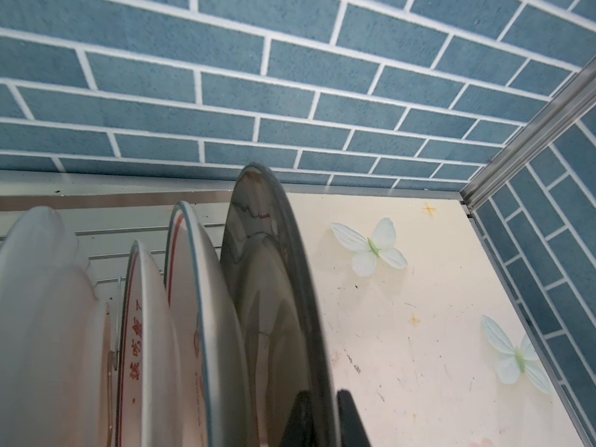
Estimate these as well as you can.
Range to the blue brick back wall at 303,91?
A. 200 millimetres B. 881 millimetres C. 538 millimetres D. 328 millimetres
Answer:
D.
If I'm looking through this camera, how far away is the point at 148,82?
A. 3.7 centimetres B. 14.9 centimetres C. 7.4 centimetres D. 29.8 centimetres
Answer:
D.
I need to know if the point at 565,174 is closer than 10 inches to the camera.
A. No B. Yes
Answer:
A.
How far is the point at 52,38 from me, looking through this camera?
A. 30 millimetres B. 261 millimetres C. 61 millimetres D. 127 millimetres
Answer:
B.
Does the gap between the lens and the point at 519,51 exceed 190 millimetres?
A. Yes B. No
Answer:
A.
